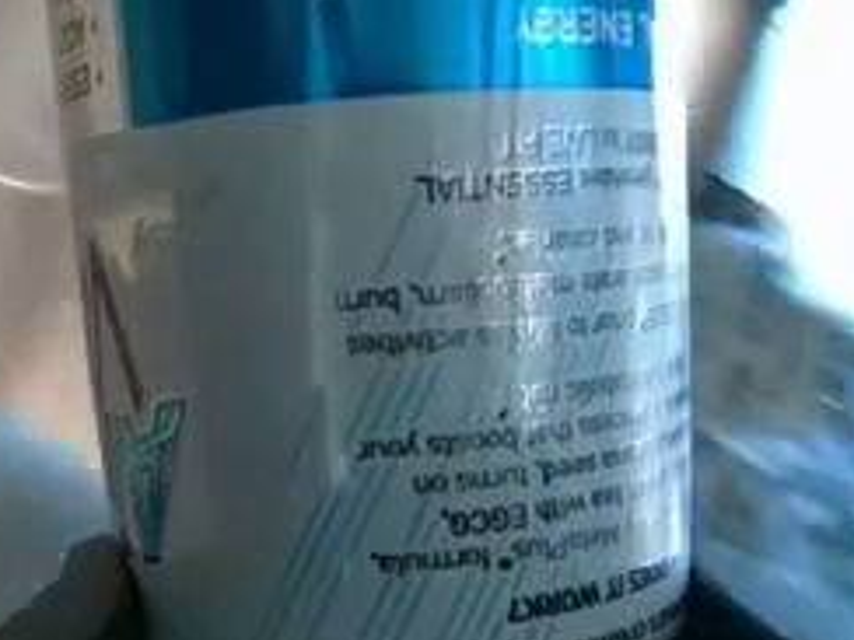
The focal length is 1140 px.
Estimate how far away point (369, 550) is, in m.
0.085
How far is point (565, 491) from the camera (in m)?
0.087
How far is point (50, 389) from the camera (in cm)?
35.2
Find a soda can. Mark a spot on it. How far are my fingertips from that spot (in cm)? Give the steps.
Where the fingertips would meet: at (416, 593), depth ≈ 10.9 cm
Soda can: at (369, 368), depth ≈ 8.4 cm
Forward = object depth - fingertip depth = 8.4 - 10.9 = -2.5 cm
Right of the fingertips ≈ -0.6 cm
Down from the fingertips ≈ -2.1 cm
Distance = √(forward² + right² + down²) = √((-2.5)² + (-0.6)² + (-2.1)²) = 3.3 cm
